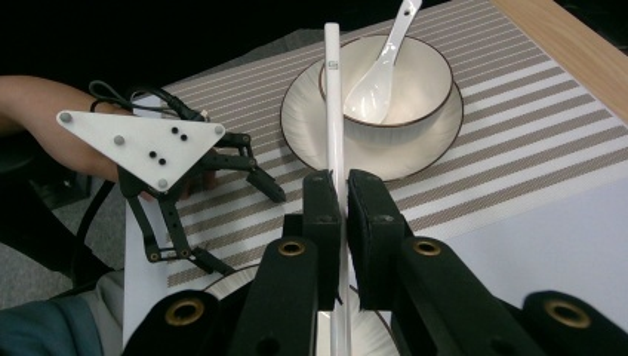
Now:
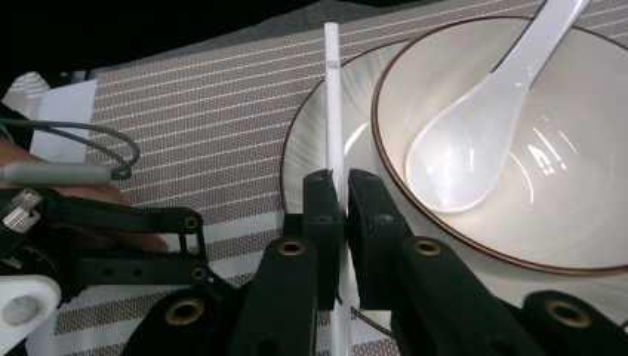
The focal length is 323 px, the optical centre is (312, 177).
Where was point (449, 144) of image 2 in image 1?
[363, 97]
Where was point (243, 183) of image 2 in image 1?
[260, 137]
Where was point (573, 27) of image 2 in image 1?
[406, 36]
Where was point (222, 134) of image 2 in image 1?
[244, 114]
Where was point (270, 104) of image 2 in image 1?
[270, 95]
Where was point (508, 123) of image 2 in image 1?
[388, 83]
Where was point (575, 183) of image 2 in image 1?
[421, 107]
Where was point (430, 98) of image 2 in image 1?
[352, 77]
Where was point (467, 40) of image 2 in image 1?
[363, 47]
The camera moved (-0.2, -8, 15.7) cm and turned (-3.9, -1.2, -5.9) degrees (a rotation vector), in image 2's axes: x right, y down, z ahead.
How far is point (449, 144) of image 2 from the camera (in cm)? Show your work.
Same point in image 1: (363, 97)
Lens distortion: small
Corrected for the turn = (363, 97) rotated by (3.9, 1.2, 5.9) degrees = (380, 79)
Shift in x = 380 - 449 = -69 px
Pixels from centre = 380 - 312 = 68 px
Depth = (focal length · move right - pixels from centre · move ahead) / shift = (323 · (-0.2) - 68 · 15.7) / (-69) = (-64.6 - 1067.6) / (-69) = -1132.2 / (-69) = 16.4 cm
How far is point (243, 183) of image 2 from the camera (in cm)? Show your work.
Same point in image 1: (260, 137)
Lens distortion: small
Corrected for the turn = (260, 137) rotated by (3.9, 1.2, 5.9) degrees = (272, 110)
Shift in y = 110 - 183 = -73 px
Pixels from centre = 110 - 177 = -67 px
Depth = (focal length · move down - pixels from centre · move ahead) / shift = (323 · (-8) - (-67) · 15.7) / (-73) = (-2584 - (-1051.9)) / (-73) = -1532.1 / (-73) = 21.0 cm
